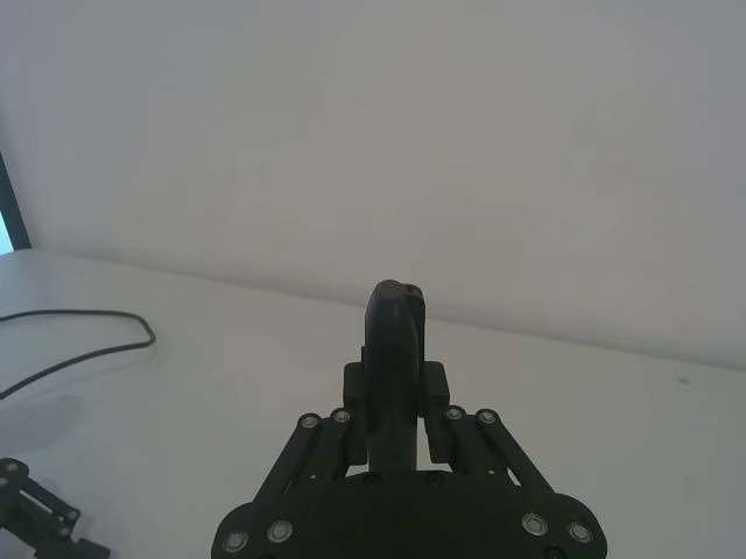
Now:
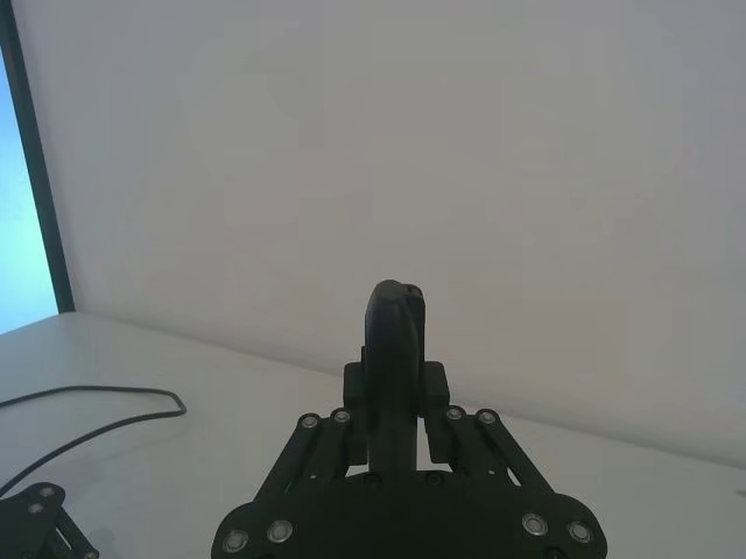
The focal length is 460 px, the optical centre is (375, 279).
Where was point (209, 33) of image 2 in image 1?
out of view
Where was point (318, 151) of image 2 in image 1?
[275, 64]
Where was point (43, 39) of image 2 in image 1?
out of view
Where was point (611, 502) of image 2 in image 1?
[567, 396]
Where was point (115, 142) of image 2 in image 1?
[55, 60]
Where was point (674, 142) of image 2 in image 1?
[636, 41]
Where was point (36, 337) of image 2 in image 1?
out of view
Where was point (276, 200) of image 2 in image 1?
[235, 119]
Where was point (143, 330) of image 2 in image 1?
[106, 263]
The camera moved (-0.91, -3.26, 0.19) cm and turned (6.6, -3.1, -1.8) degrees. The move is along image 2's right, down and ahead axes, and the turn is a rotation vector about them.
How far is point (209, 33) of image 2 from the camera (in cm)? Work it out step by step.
In image 1: out of view, so can't triangulate
Depth ≈ 52.6 cm
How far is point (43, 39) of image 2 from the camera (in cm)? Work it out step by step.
In image 1: out of view, so can't triangulate
Depth ≈ 61.5 cm
